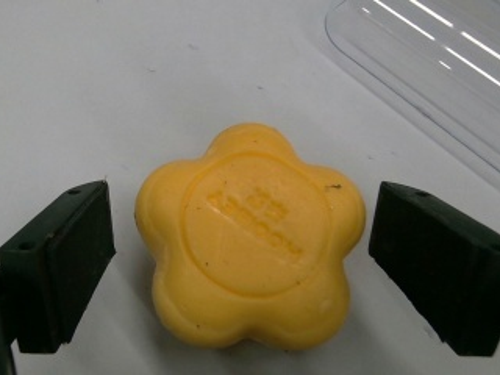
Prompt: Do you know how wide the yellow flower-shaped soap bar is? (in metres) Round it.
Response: 0.06

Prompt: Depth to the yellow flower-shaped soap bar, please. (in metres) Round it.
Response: 0.09

